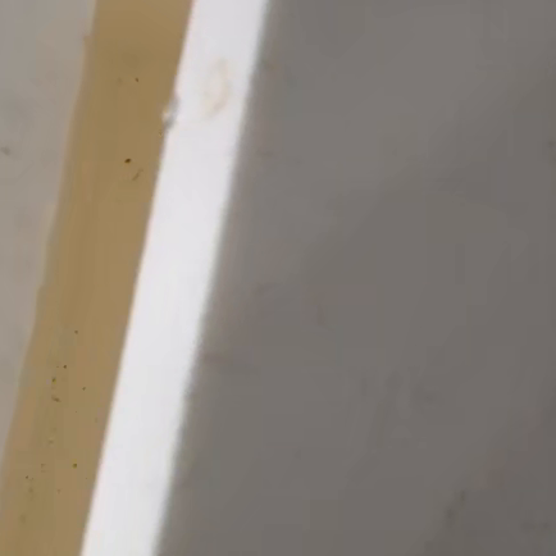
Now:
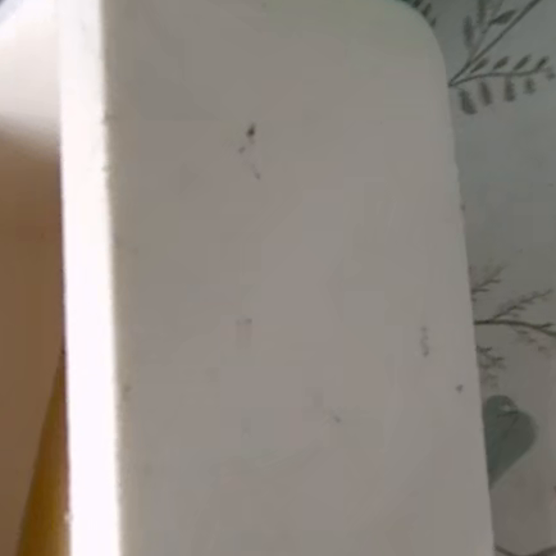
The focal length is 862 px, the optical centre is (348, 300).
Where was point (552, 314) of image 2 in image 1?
out of view
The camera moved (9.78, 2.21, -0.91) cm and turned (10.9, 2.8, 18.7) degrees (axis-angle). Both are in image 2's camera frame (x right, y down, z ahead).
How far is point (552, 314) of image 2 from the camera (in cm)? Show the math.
Same point in image 1: out of view, so can't triangulate
Depth ≈ 24.1 cm
